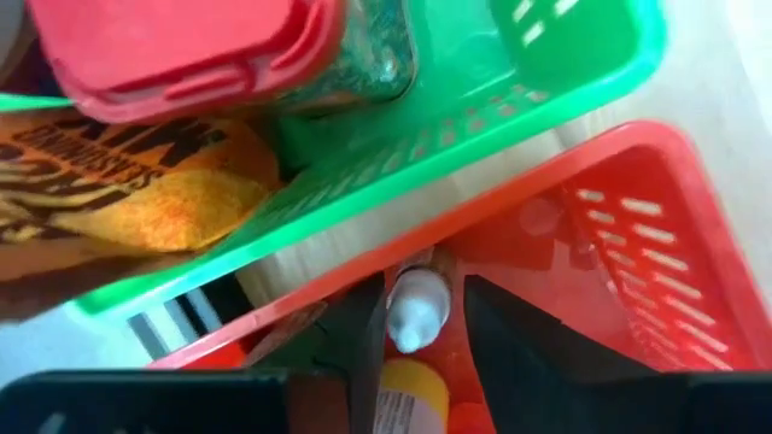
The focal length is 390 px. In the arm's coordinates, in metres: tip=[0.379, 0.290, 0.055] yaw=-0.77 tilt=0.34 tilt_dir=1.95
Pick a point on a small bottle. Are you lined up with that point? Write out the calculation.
Small bottle: pixel (419, 299)
Going straight down, the gripper lands at: (425, 288)
Gap right in the image ≈ 0.000 m
Gap up in the image ≈ 0.001 m
Image right, in the arm's axes = (cos(yaw), sin(yaw)) = (cos(-0.77), sin(-0.77)) = (0.718, -0.696)
Image up, in the arm's axes = (-sin(yaw), cos(yaw)) = (0.696, 0.718)
Move = gap right × image right + gap up × image up = 0.000 × (0.718, -0.696) + 0.001 × (0.696, 0.718) = (0.001, 0.001) m
New position = tip + move = (0.379, 0.290) + (0.001, 0.001) = (0.380, 0.291) m
Length of the move = √(0.001² + 0.001²) = 0.001 m
Lined up (within 0.02 m)? 0.001 < 0.02, so yes
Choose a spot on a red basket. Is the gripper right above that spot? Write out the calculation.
Red basket: pixel (596, 235)
Going straight down, the gripper lands at: (425, 288)
Gap right in the image ≈ 0.048 m
Gap up in the image ≈ 0.011 m
Image right, in the arm's axes = (cos(yaw), sin(yaw)) = (cos(-0.77), sin(-0.77)) = (0.718, -0.696)
Image up, in the arm's axes = (-sin(yaw), cos(yaw)) = (0.696, 0.718)
Move = gap right × image right + gap up × image up = 0.048 × (0.718, -0.696) + 0.011 × (0.696, 0.718) = (0.042, -0.026) m
New position = tip + move = (0.379, 0.290) + (0.042, -0.026) = (0.421, 0.264) m
Length of the move = √(0.042² + (-0.026)²) = 0.049 m
Lined up (within 0.02 m)? 0.049 ≥ 0.02, so no
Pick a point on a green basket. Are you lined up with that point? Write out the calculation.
Green basket: pixel (524, 65)
Going straight down, the gripper lands at: (425, 288)
Gap right in the image ≈ 0.022 m
Gap up in the image ≈ 0.062 m
Image right, in the arm's axes = (cos(yaw), sin(yaw)) = (cos(-0.77), sin(-0.77)) = (0.718, -0.696)
Image up, in the arm's axes = (-sin(yaw), cos(yaw)) = (0.696, 0.718)
Move = gap right × image right + gap up × image up = 0.022 × (0.718, -0.696) + 0.062 × (0.696, 0.718) = (0.059, 0.029) m
New position = tip + move = (0.379, 0.290) + (0.059, 0.029) = (0.438, 0.319) m
Length of the move = √(0.059² + 0.029²) = 0.066 m
Lined up (within 0.02 m)? 0.066 ≥ 0.02, so no
